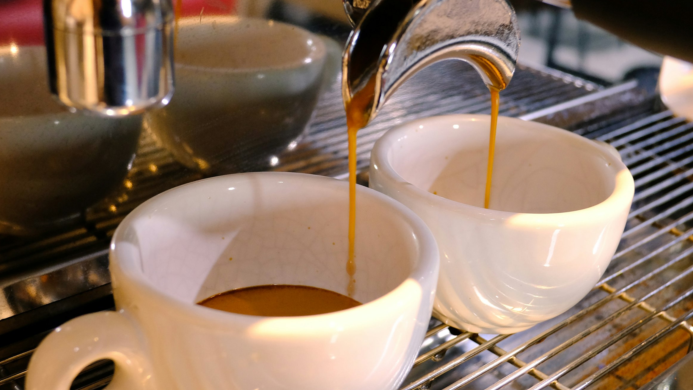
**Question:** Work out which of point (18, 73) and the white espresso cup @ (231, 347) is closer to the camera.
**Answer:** white espresso cup @ (231, 347)

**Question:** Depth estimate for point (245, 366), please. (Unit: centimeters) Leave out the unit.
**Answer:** 22.8

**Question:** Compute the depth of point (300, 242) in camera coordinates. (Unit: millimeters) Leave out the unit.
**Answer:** 287

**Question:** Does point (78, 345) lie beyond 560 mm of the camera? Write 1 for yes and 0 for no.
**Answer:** 0

